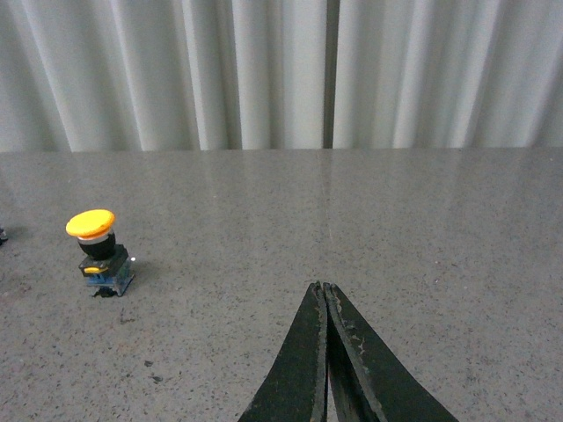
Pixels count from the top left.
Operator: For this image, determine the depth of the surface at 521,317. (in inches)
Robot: 12.0
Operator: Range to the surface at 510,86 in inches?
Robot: 25.7
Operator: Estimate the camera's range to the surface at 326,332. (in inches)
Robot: 3.2
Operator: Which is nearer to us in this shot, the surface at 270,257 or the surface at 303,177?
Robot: surface at 270,257
